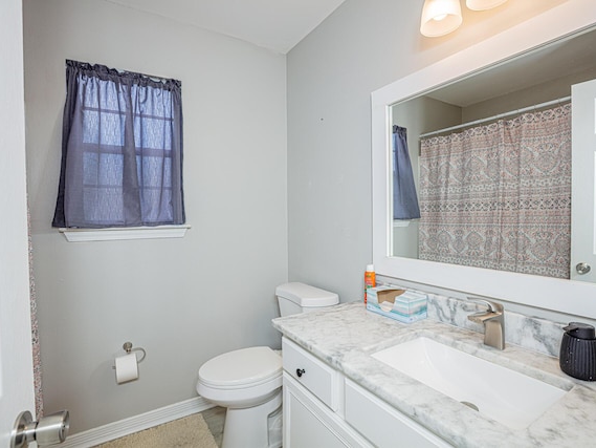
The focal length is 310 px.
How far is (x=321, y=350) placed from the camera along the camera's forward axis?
39.5 inches

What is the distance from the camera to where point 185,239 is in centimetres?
194

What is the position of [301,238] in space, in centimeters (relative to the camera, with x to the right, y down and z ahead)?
(2, 10, 217)

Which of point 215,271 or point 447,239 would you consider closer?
point 447,239

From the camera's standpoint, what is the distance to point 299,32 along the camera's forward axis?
2.03m

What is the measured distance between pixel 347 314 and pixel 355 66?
4.24 ft

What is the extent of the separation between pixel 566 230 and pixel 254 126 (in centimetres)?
182

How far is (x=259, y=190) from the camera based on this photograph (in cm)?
221

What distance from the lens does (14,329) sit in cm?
51

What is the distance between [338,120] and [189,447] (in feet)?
6.65

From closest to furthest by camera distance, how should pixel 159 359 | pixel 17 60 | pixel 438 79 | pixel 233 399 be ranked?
pixel 17 60 < pixel 438 79 < pixel 233 399 < pixel 159 359

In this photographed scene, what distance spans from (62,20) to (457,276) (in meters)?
2.28

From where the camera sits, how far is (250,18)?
1877 mm

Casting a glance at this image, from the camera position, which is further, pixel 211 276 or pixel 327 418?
pixel 211 276

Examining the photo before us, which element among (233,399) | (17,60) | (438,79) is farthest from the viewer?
(233,399)

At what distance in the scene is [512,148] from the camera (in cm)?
106

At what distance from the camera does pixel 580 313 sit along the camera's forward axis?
899 mm

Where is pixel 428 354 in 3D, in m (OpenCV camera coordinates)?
(0.48, 0.48, 1.13)

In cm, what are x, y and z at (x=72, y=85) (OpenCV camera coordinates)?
(-119, -73, 158)

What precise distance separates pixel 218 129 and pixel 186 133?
0.70 ft

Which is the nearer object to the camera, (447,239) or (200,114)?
(447,239)

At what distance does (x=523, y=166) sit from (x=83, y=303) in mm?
2126

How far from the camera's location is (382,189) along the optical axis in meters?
1.50
